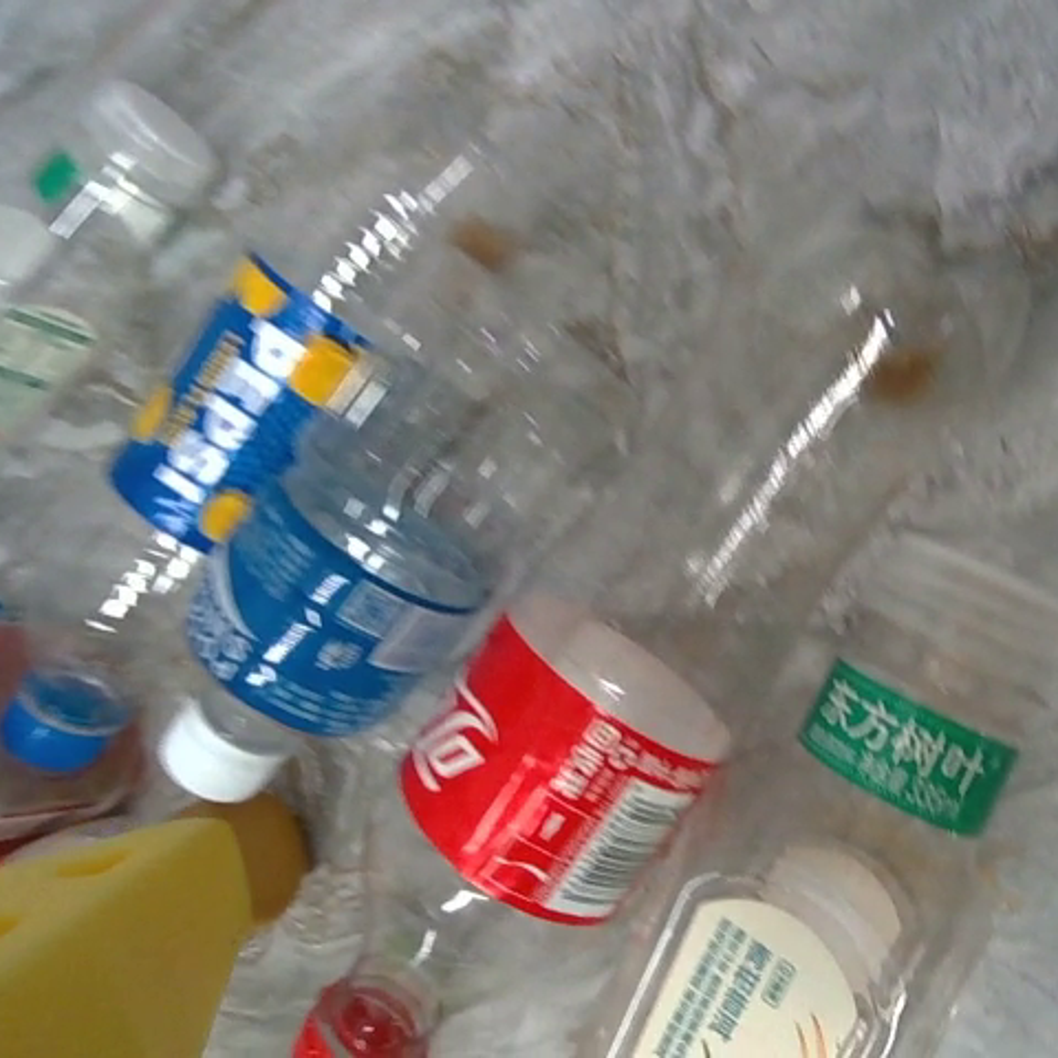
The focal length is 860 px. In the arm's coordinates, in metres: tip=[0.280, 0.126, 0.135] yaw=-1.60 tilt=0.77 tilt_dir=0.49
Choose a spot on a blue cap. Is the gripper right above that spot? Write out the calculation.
Blue cap: at (62, 721)
Going straight down, the gripper lands at: (843, 791)
Gap right in the image: about -0.242 m
Gap up in the image: about 0.015 m
Image right, in the arm's axes = (cos(yaw), sin(yaw)) = (cos(-1.60), sin(-1.60)) = (-0.029, -1.000)
Image up, in the arm's axes = (-sin(yaw), cos(yaw)) = (1.000, -0.029)
Move = gap right * image right + gap up * image up = -0.242 * (-0.029, -1.000) + 0.015 * (1.000, -0.029) = (0.022, 0.242) m
Goal = tip + move = (0.280, 0.126) + (0.022, 0.242) = (0.302, 0.368) m
Length of the move = sqrt(0.022^2 + 0.242^2) = 0.243 m
Lined up (within 0.02 m)? 0.243 >= 0.02, so no
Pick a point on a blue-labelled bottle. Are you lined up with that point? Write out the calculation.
Blue-labelled bottle: at (375, 560)
Going straight down, the gripper lands at: (843, 791)
Gap right in the image: about -0.104 m
Gap up in the image: about 0.051 m
Image right, in the arm's axes = (cos(yaw), sin(yaw)) = (cos(-1.60), sin(-1.60)) = (-0.029, -1.000)
Image up, in the arm's axes = (-sin(yaw), cos(yaw)) = (1.000, -0.029)
Move = gap right * image right + gap up * image up = -0.104 * (-0.029, -1.000) + 0.051 * (1.000, -0.029) = (0.054, 0.103) m
Goal = tip + move = (0.280, 0.126) + (0.054, 0.103) = (0.334, 0.229) m
Length of the move = sqrt(0.054^2 + 0.103^2) = 0.116 m
Lined up (within 0.02 m)? 0.116 >= 0.02, so no
